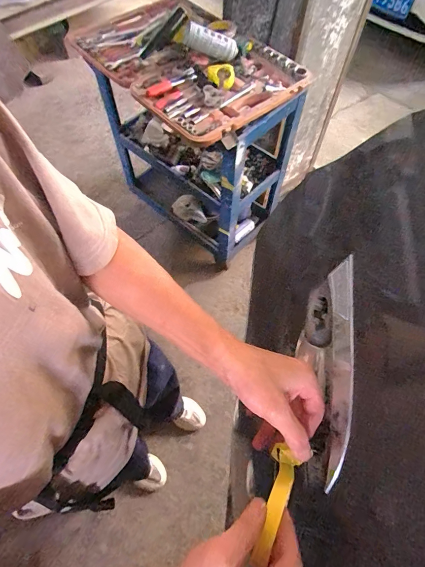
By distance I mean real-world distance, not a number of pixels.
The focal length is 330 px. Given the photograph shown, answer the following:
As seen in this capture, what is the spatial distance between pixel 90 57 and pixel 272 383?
1246 mm

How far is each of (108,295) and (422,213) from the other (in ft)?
1.415

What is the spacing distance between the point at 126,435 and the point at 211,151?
1.145 meters

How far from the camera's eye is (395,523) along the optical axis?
0.511m

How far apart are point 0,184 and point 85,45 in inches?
46.67

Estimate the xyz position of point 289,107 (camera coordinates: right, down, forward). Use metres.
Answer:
(0.252, -0.575, 1.086)

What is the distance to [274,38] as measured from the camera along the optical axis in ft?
4.385

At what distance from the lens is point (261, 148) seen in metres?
1.373

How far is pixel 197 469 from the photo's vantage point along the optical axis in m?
1.301

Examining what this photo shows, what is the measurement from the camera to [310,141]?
5.523 feet

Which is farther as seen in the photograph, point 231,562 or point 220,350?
point 220,350

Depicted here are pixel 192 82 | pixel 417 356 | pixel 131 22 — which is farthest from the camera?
pixel 131 22

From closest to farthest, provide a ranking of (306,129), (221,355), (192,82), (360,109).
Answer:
(221,355) < (192,82) < (306,129) < (360,109)

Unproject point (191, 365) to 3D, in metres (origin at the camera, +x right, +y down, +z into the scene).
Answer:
(-0.090, 0.359, 1.459)

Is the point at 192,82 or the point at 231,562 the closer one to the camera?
the point at 231,562

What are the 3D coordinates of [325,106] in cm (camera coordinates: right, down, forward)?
(49.8, -78.2, 146.9)

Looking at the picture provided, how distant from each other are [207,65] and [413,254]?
0.920 m

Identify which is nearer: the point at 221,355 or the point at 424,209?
the point at 221,355

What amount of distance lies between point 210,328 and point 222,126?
790 mm

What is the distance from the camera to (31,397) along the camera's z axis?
0.305 meters

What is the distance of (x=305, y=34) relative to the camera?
119.6 centimetres

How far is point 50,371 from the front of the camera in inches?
12.92

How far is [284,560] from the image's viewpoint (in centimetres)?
25.7
